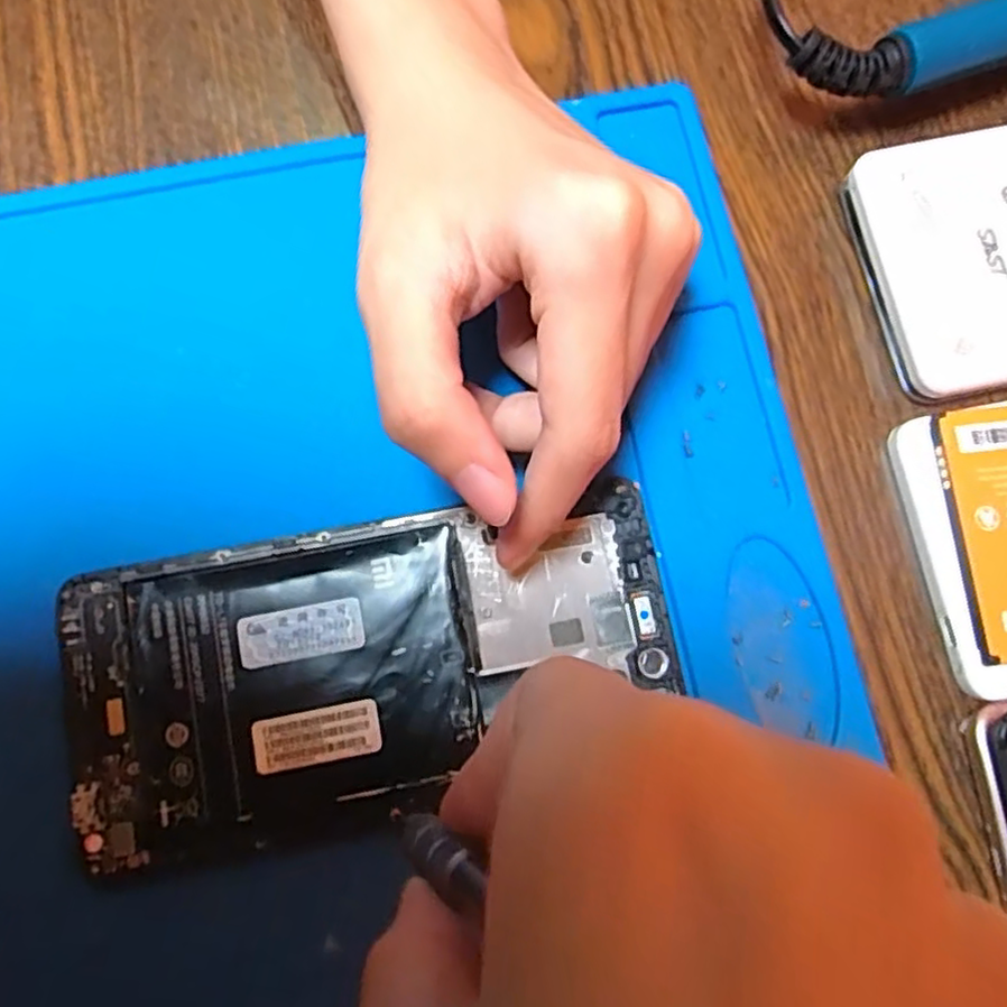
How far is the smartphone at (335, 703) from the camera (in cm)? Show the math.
Edge pixels: (66, 735), (670, 624)
Real span across the view ≈ 15.1 cm
Span in the image = √((670 − 66)² + (735 − 624)²) = 614 px
Focal length ≈ 780 px
Distance = focal length × real span ÷ span in the image = 780 × 15.1 ÷ 614 = 19.2 cm
